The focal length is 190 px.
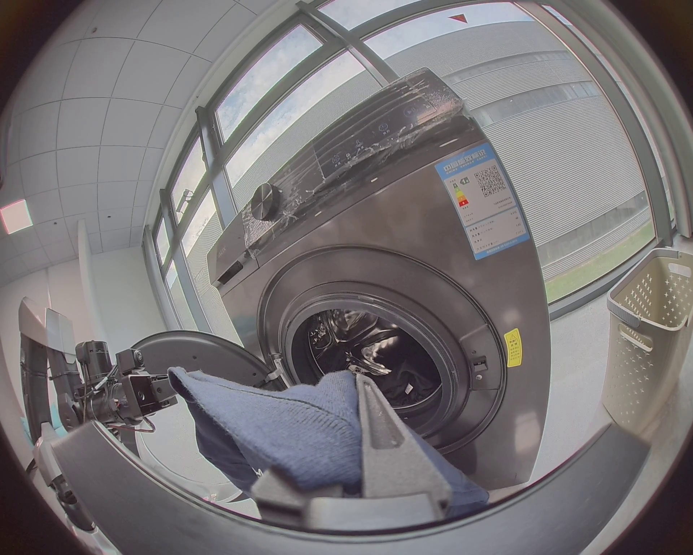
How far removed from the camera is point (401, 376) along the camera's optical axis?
37.9 centimetres

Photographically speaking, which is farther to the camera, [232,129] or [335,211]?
[232,129]

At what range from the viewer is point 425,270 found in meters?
0.205

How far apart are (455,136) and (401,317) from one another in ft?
0.715

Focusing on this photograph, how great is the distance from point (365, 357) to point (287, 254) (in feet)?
1.647

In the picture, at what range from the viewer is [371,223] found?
21.5cm

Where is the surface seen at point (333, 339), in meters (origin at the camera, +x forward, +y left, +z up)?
(0.665, 0.053, -0.228)

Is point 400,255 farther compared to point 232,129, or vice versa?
point 232,129

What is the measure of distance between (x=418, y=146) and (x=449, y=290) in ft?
0.531

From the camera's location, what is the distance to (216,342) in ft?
1.060

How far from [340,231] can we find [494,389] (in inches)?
11.95

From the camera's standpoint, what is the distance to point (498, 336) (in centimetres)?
17.9

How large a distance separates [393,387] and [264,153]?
154.0 cm

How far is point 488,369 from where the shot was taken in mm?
193

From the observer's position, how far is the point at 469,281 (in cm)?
18.4

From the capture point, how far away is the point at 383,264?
226mm

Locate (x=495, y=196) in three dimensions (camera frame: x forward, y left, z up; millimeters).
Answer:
(151, -150, 83)

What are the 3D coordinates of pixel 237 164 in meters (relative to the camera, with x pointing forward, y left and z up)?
(1.239, 0.888, 0.912)

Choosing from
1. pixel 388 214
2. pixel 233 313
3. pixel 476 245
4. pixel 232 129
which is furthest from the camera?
pixel 232 129

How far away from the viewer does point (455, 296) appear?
197mm

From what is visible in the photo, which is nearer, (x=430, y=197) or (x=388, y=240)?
(x=430, y=197)

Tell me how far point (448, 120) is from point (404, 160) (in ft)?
0.216

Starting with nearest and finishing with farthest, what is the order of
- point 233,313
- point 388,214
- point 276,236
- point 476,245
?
point 476,245, point 388,214, point 276,236, point 233,313
